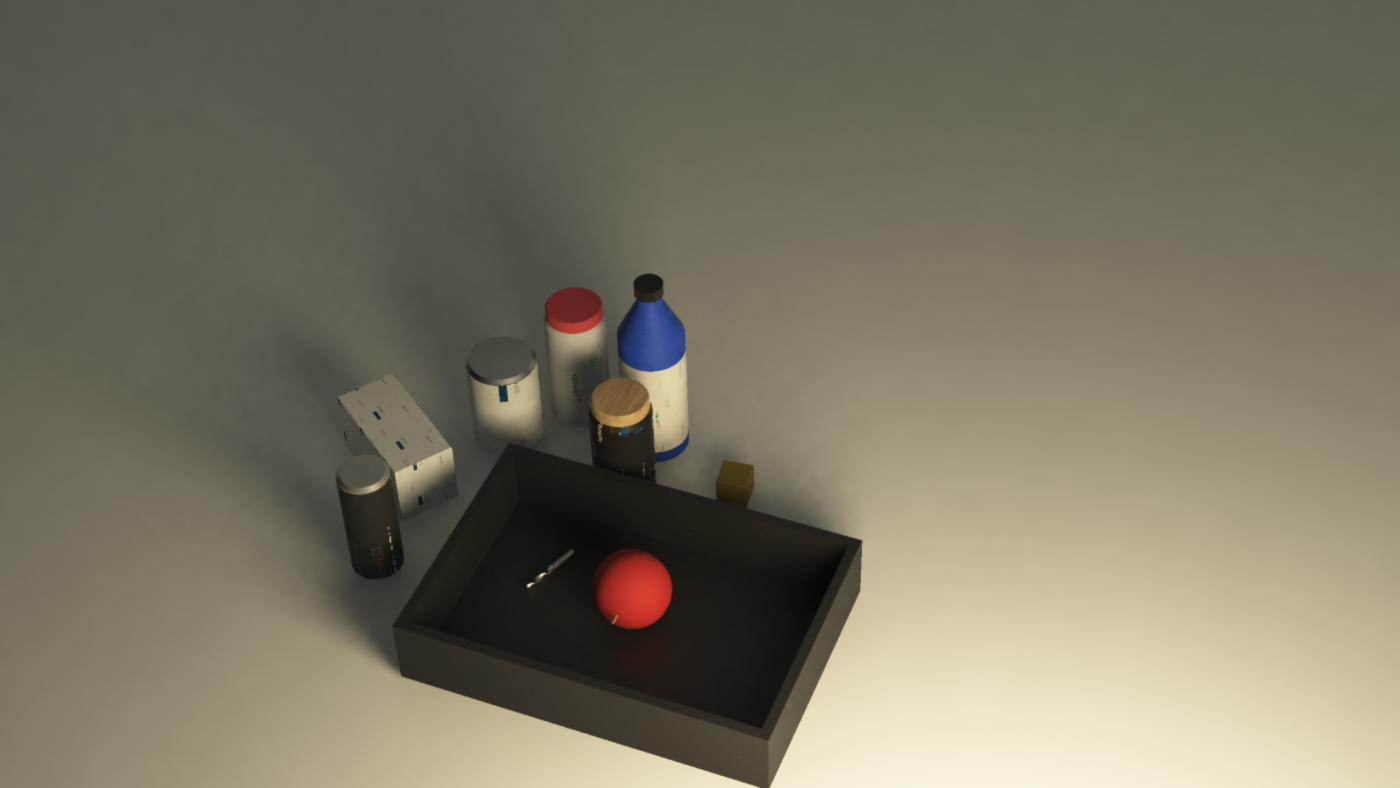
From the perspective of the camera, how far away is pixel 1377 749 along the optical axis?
2170 mm

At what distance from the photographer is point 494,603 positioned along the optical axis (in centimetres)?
231.9

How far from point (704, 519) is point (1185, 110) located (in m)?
0.94

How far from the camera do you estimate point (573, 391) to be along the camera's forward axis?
2.46 m

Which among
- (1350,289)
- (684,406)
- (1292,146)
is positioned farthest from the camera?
(1292,146)

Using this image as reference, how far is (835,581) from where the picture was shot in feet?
7.33

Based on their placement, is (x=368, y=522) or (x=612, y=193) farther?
(x=612, y=193)

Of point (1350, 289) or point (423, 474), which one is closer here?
point (423, 474)

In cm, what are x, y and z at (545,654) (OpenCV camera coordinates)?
(-15.0, 25.3, 227.0)

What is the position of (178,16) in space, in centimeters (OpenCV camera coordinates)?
(-68.5, -49.6, 306.3)

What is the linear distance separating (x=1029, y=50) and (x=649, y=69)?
1.587 ft

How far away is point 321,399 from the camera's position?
99.92 inches

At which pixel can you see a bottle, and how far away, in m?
(657, 363), 2.359 m

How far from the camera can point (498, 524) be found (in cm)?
237.8

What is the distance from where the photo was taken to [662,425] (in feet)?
7.95

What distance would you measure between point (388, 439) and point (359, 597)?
0.17 m

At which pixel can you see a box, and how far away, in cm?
[400,444], 238.4 cm

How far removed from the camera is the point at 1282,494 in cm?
240.5

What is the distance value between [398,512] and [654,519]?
10.60 inches
